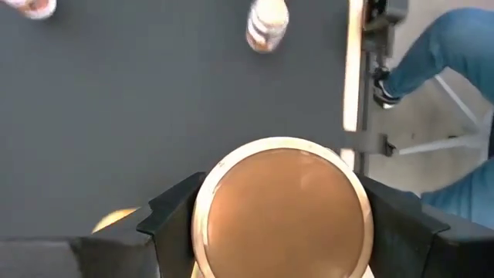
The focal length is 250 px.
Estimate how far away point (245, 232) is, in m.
0.09
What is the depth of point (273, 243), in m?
0.09
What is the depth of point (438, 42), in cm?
66.9
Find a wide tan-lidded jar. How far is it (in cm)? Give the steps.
Position in the image: (282, 219)
Edges: (195, 207), (369, 207)
Span in the image = 369 - 195 = 174 px
Actual span ≈ 6.2 cm
Depth = focal length × actual span / span in the image = 250 × 6.2 / 174 = 8.9 cm
